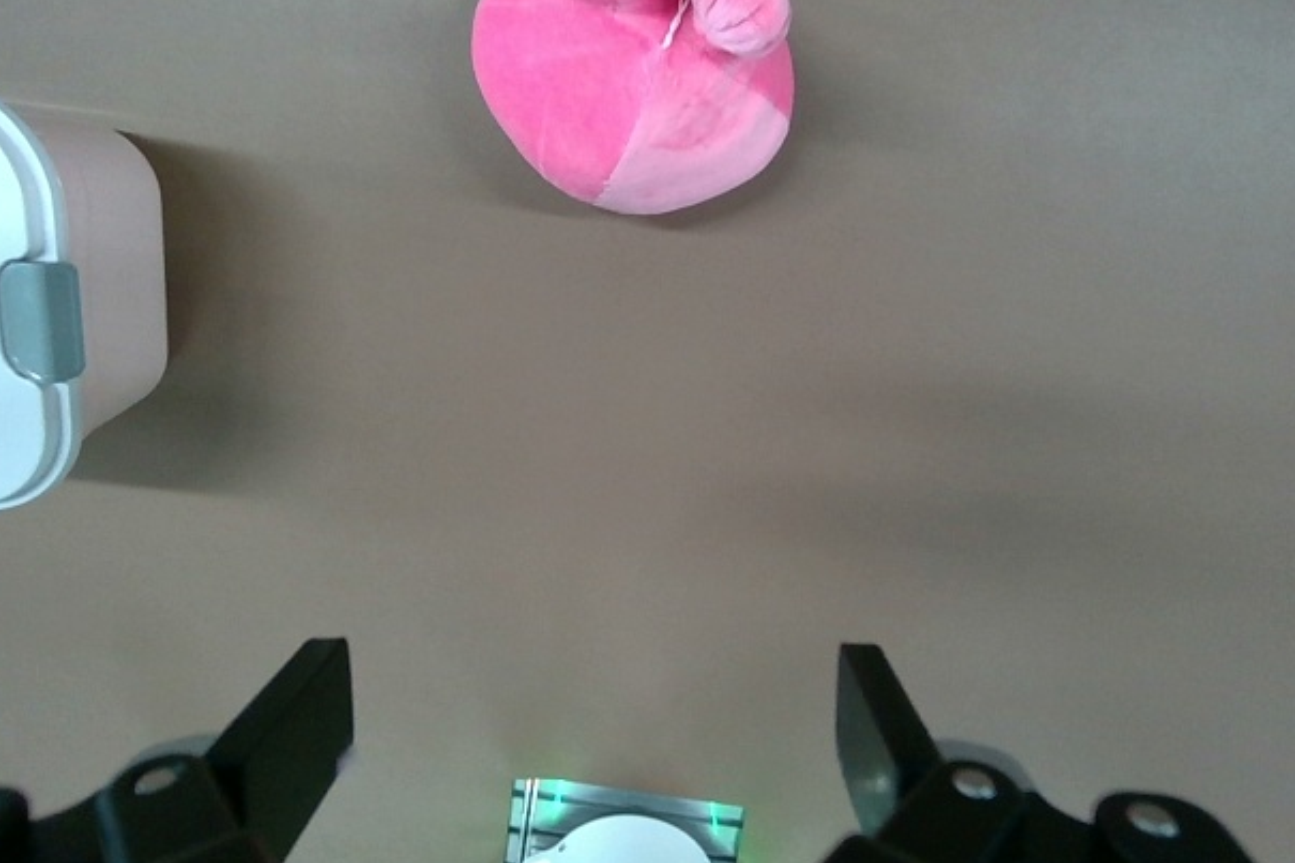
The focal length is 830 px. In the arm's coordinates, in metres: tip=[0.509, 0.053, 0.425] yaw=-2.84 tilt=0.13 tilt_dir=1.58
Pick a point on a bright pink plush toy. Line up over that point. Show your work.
Bright pink plush toy: pixel (632, 58)
Spot straight below the gripper: (658, 304)
Gap right in the picture ≈ -0.007 m
Gap up in the picture ≈ 0.145 m
Picture right, in the arm's axes = (cos(yaw), sin(yaw)) = (cos(-2.84), sin(-2.84)) = (-0.955, -0.297)
Picture up, in the arm's axes = (-sin(yaw), cos(yaw)) = (0.297, -0.955)
Move = gap right × picture right + gap up × picture up = -0.007 × (-0.955, -0.297) + 0.145 × (0.297, -0.955) = (0.050, -0.136) m
Goal = tip + move = (0.509, 0.053) + (0.050, -0.136) = (0.559, -0.083) m
Distance to move = √(0.050² + (-0.136)²) = 0.145 m
Lined up before moving (within 0.02 m)? 0.145 ≥ 0.02, so no
